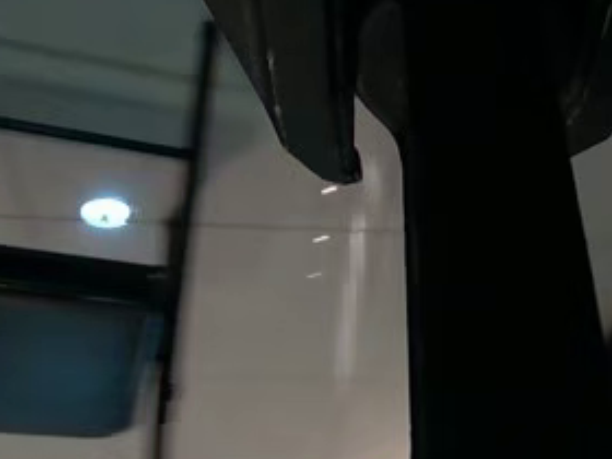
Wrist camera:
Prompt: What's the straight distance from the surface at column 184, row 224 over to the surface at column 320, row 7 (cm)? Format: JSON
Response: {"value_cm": 80.5}

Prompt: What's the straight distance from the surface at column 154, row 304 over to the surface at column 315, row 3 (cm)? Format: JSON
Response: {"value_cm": 74.0}

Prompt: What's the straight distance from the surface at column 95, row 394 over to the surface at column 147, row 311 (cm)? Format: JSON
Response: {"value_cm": 15.5}

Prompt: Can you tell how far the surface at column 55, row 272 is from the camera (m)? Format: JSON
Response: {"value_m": 0.778}

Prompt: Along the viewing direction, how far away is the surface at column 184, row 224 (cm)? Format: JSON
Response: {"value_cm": 86.6}

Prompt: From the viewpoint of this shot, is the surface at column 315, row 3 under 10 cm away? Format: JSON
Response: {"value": true}

